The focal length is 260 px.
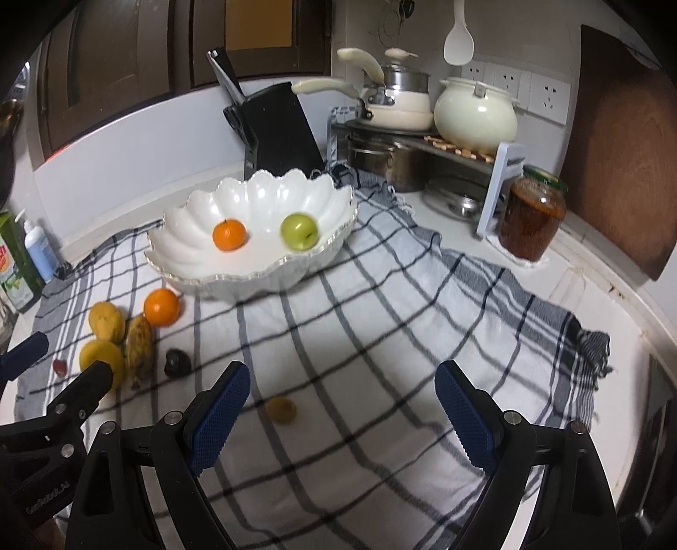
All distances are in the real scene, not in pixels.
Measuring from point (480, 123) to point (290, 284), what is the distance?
1.278 ft

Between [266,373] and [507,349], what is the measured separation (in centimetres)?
24.1

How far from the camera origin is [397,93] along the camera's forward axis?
1.286ft

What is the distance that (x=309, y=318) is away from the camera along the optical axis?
26.9cm

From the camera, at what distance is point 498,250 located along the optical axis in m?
0.381

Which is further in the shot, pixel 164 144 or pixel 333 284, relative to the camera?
pixel 164 144

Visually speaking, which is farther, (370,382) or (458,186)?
(458,186)

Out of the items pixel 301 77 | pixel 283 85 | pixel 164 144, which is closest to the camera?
pixel 283 85

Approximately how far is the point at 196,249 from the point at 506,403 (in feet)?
1.410

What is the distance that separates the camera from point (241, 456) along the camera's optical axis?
0.163 m

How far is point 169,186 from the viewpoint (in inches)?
17.72

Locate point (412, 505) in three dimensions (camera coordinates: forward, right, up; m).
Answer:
(0.135, 0.050, -0.154)

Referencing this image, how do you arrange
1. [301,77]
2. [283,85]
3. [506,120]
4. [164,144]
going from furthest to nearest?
[301,77] → [164,144] → [283,85] → [506,120]

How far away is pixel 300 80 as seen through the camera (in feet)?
1.535

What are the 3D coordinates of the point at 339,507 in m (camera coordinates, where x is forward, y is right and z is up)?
(0.137, -0.002, -0.153)

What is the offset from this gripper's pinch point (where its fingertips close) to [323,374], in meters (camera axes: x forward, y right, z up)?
(0.093, -0.018, -0.037)

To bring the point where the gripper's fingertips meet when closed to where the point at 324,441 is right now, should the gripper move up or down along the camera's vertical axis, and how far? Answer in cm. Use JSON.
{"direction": "down", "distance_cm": 7.9}

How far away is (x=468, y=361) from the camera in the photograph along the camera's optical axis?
229 mm

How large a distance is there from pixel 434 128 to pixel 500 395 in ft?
1.680

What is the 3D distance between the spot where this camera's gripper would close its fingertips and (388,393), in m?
0.102

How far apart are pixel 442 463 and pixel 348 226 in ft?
0.807

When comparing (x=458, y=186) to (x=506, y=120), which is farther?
(x=458, y=186)

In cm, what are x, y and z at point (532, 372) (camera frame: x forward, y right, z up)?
(20.9, 19.8, -8.5)

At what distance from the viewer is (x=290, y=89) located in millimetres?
370

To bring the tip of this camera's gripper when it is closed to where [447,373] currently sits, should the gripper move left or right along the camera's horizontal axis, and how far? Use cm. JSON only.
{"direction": "right", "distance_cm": 4.0}

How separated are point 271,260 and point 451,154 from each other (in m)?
0.319

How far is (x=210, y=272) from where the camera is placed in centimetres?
31.1
